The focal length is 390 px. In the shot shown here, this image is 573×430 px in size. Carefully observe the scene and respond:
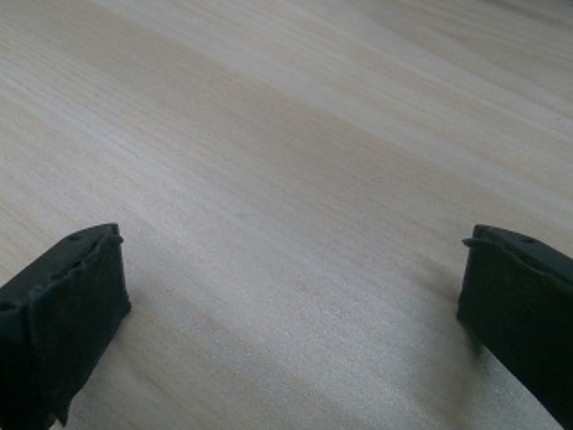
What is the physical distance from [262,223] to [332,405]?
50 mm

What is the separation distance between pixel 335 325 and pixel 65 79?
0.125 m

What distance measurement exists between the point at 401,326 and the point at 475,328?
0.057ft

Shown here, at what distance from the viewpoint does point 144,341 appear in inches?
3.74

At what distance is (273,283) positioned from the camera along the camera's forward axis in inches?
4.12

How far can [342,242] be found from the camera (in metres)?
0.112

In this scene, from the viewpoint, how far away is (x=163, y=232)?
109 millimetres

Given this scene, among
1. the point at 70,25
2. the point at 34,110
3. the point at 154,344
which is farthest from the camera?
the point at 70,25

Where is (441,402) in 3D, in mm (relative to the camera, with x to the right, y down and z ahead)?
(36, 44, 94)

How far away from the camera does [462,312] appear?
0.331 feet

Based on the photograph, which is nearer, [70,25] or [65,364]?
[65,364]

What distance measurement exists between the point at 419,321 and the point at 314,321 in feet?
0.089

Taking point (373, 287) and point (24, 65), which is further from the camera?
point (24, 65)

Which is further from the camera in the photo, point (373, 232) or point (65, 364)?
point (373, 232)

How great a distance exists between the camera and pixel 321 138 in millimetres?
129

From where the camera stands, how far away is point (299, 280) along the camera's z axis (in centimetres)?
10.6

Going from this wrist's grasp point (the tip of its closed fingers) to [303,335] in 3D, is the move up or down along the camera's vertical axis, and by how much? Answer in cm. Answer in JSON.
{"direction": "down", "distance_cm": 2.4}

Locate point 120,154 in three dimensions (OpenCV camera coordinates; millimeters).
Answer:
(-53, -19, 120)

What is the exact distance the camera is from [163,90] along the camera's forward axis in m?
0.134

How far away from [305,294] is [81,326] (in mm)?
56

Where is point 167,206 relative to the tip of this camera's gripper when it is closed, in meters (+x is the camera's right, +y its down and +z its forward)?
(-0.035, -0.009, 0.000)

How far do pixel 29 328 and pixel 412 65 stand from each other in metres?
0.145

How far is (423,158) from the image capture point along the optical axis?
0.128 meters

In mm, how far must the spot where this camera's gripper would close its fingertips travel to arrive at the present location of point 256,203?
14

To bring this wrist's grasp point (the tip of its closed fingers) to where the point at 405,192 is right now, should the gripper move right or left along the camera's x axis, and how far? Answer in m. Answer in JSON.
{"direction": "right", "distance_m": 0.036}

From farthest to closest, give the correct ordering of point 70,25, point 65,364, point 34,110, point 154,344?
point 70,25
point 34,110
point 154,344
point 65,364

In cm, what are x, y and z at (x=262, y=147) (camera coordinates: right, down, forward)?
(-0.8, -2.2, 12.6)
